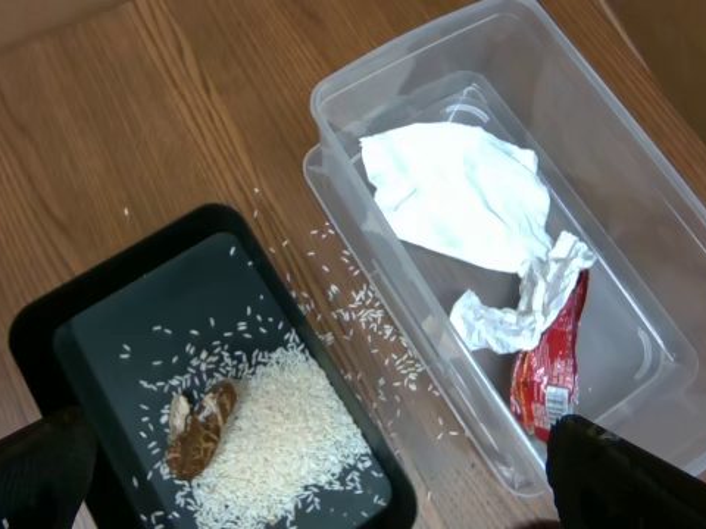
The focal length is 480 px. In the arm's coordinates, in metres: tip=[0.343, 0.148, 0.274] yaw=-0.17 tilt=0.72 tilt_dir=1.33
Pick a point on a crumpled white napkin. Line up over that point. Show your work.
Crumpled white napkin: at (462, 191)
Going straight down, the gripper lands at: (299, 404)
Offset right in the picture: about 0.130 m
Offset up in the picture: about 0.169 m
Picture right, in the arm's axes = (cos(yaw), sin(yaw)) = (cos(-0.17), sin(-0.17)) = (0.986, -0.169)
Picture up, in the arm's axes = (-sin(yaw), cos(yaw)) = (0.169, 0.986)
Move = offset right * picture right + offset up * picture up = 0.130 * (0.986, -0.169) + 0.169 * (0.169, 0.986) = (0.157, 0.145) m
Goal = tip + move = (0.343, 0.148) + (0.157, 0.145) = (0.500, 0.293) m
Distance to move = sqrt(0.157^2 + 0.145^2) = 0.214 m
Lined up already (within 0.02 m)? 0.214 >= 0.02, so no
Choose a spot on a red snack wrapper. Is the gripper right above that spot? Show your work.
Red snack wrapper: at (550, 366)
Going straight down, the gripper lands at: (299, 404)
Offset right in the picture: about 0.189 m
Offset up in the picture: about 0.028 m
Picture right, in the arm's axes = (cos(yaw), sin(yaw)) = (cos(-0.17), sin(-0.17)) = (0.986, -0.169)
Picture up, in the arm's axes = (-sin(yaw), cos(yaw)) = (0.169, 0.986)
Move = offset right * picture right + offset up * picture up = 0.189 * (0.986, -0.169) + 0.028 * (0.169, 0.986) = (0.191, -0.004) m
Goal = tip + move = (0.343, 0.148) + (0.191, -0.004) = (0.534, 0.144) m
Distance to move = sqrt(0.191^2 + (-0.004)^2) = 0.191 m
Lined up (within 0.02 m)? 0.191 >= 0.02, so no
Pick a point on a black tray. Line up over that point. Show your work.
Black tray: at (37, 318)
Going straight down, the gripper lands at: (299, 404)
Offset right in the picture: about -0.197 m
Offset up in the picture: about 0.061 m
Picture right, in the arm's axes = (cos(yaw), sin(yaw)) = (cos(-0.17), sin(-0.17)) = (0.986, -0.169)
Picture up, in the arm's axes = (-sin(yaw), cos(yaw)) = (0.169, 0.986)
Move = offset right * picture right + offset up * picture up = -0.197 * (0.986, -0.169) + 0.061 * (0.169, 0.986) = (-0.184, 0.093) m
Goal = tip + move = (0.343, 0.148) + (-0.184, 0.093) = (0.159, 0.241) m
Distance to move = sqrt((-0.184)^2 + 0.093^2) = 0.206 m
Lined up already (within 0.02 m)? 0.206 >= 0.02, so no
